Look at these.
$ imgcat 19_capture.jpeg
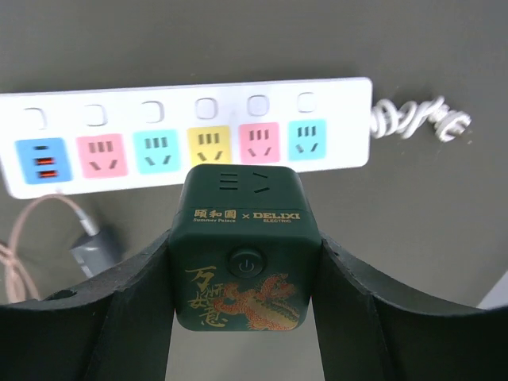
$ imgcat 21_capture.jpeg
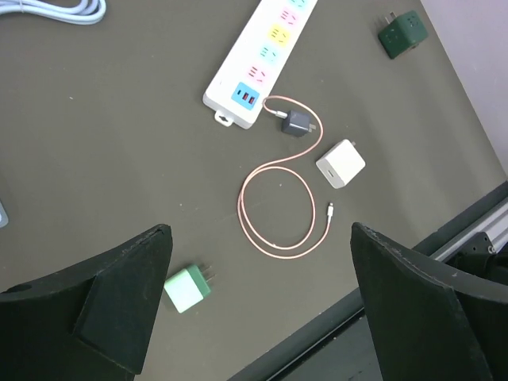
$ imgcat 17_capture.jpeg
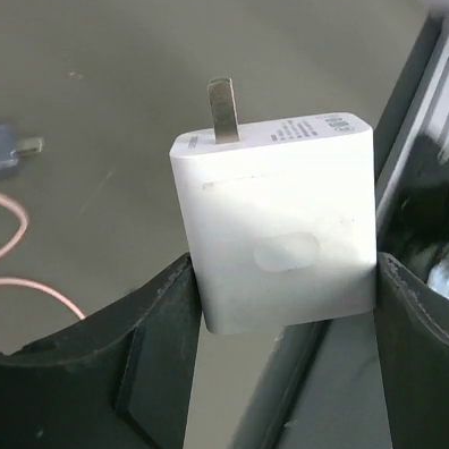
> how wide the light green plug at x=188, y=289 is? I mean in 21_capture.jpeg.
About 1.8 in across.
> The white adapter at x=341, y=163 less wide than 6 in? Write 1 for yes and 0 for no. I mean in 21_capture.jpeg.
1
